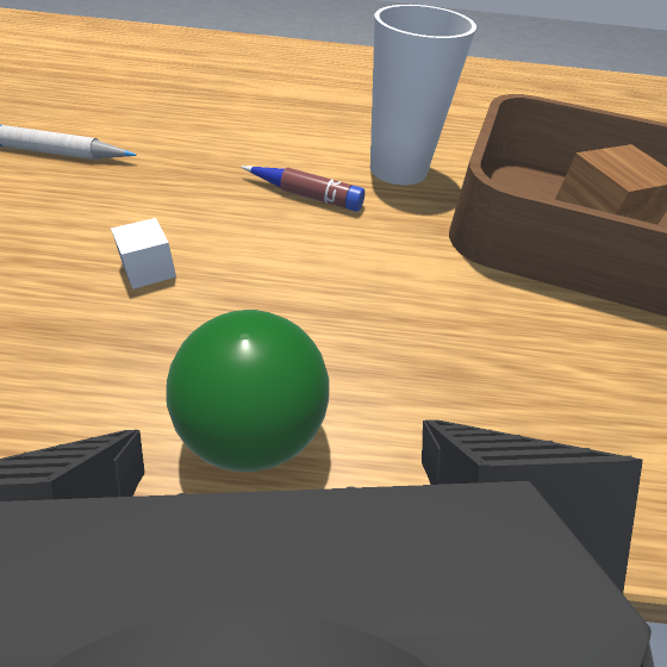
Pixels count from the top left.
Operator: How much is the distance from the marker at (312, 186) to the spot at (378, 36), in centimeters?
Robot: Around 10.3 cm
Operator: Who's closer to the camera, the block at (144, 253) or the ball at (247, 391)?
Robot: The ball
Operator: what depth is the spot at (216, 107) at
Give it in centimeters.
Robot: Around 45.2 cm
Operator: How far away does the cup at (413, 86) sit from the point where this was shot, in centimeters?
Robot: Around 32.3 cm
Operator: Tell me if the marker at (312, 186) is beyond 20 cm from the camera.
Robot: Yep
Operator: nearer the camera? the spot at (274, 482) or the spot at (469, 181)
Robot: The spot at (274, 482)
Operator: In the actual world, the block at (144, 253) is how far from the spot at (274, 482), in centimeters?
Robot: Around 14.9 cm
